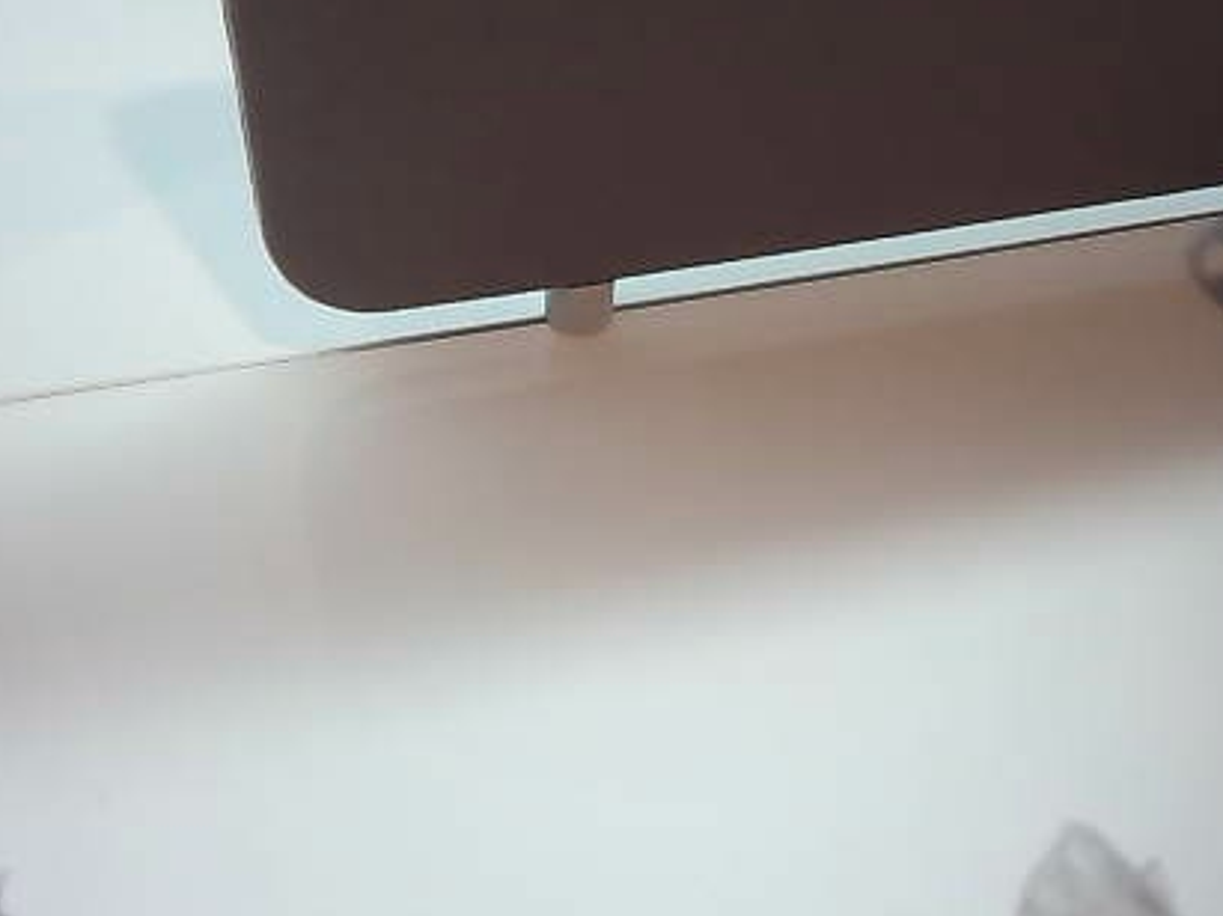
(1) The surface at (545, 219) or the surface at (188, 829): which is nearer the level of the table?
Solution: the surface at (188, 829)
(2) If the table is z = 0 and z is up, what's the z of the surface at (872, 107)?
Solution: around 8.0 centimeters
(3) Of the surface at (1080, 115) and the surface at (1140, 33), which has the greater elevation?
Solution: the surface at (1140, 33)
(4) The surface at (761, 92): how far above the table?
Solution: around 8.9 centimeters
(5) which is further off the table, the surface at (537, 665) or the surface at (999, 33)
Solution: the surface at (999, 33)
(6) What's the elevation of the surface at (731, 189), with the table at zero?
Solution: around 5.6 centimeters
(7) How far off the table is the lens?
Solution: around 28.6 centimeters
